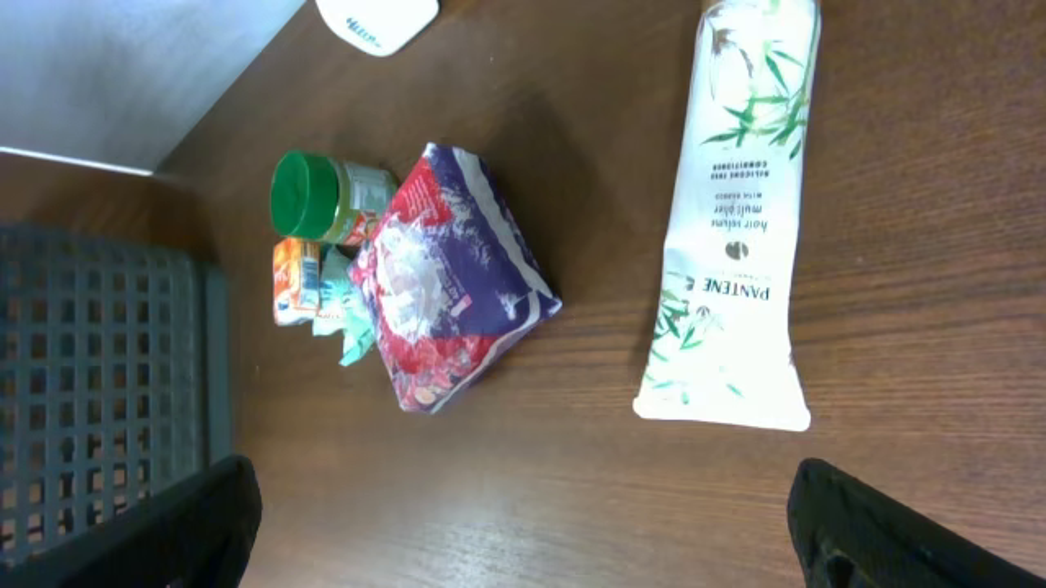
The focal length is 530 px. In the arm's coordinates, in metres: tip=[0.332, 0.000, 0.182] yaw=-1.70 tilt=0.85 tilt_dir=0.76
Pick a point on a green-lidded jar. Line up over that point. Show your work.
Green-lidded jar: pixel (329, 195)
Spot straight below the gripper: (787, 397)
Error right in the picture ≈ -0.297 m
Error up in the picture ≈ 0.125 m
Picture right, in the arm's axes = (cos(yaw), sin(yaw)) = (cos(-1.70), sin(-1.70)) = (-0.129, -0.992)
Picture up, in the arm's axes = (-sin(yaw), cos(yaw)) = (0.992, -0.129)
Move = error right · picture right + error up · picture up = -0.297 · (-0.129, -0.992) + 0.125 · (0.992, -0.129) = (0.162, 0.278) m
Goal = tip + move = (0.332, 0.000) + (0.162, 0.278) = (0.494, 0.278) m
Length of the move = √(0.162² + 0.278²) = 0.322 m
Lined up already (within 0.02 m)? 0.322 ≥ 0.02, so no
